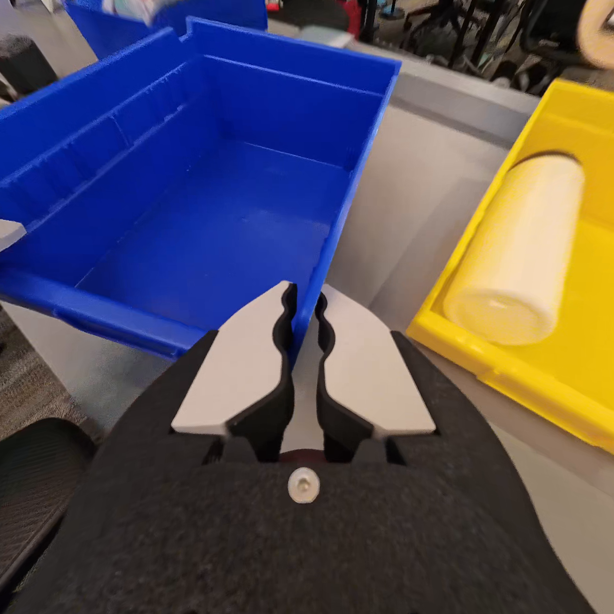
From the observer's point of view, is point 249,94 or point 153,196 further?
point 249,94

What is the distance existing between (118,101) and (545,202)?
0.365m

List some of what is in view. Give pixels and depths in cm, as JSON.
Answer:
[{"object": "empty blue plastic bin", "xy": [213, 205], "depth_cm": 26.7}, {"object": "yellow plastic bin", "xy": [498, 375], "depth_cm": 18.3}, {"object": "white cylindrical bottle", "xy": [517, 245], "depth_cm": 20.2}]

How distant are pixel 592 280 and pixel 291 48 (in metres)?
0.381

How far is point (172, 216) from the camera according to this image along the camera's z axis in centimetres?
25.5

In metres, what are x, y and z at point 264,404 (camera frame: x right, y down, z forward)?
(-0.011, 0.026, 0.068)

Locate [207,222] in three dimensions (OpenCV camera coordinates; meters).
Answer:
(-0.099, -0.083, 0.254)

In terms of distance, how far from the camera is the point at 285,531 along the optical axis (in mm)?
43

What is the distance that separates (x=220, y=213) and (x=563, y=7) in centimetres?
172.7

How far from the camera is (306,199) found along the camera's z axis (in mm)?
283

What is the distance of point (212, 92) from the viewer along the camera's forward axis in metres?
0.289

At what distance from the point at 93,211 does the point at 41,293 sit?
4.00 inches

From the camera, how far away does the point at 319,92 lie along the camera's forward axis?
10.20 inches

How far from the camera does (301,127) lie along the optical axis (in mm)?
291

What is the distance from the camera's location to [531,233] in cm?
20.6

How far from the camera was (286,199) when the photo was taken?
281 mm

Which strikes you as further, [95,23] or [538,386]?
[95,23]

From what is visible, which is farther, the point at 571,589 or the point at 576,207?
the point at 576,207
